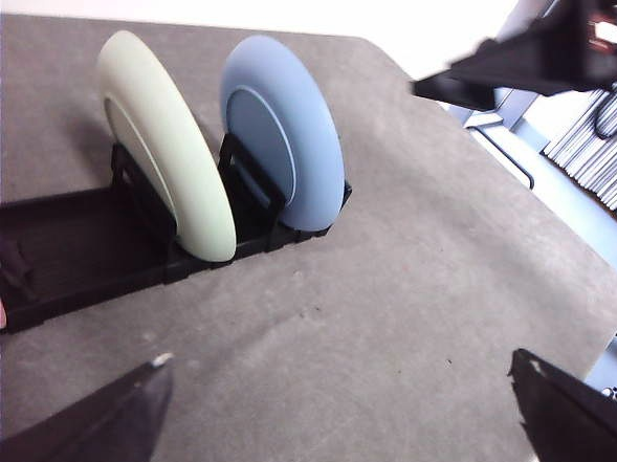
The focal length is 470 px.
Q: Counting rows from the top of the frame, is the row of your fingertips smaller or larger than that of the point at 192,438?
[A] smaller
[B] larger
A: A
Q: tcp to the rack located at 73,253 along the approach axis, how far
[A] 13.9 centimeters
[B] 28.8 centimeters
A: B
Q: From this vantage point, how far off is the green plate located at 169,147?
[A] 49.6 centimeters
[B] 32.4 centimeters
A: B
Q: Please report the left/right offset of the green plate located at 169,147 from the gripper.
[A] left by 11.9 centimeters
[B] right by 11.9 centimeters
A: A
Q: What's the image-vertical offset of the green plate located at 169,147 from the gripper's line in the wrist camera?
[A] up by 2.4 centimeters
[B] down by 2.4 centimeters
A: A
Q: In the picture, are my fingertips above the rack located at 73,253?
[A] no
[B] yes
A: A
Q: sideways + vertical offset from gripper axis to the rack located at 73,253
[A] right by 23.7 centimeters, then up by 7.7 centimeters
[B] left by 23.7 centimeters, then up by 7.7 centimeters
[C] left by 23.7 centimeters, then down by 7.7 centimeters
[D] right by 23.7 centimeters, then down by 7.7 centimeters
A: C
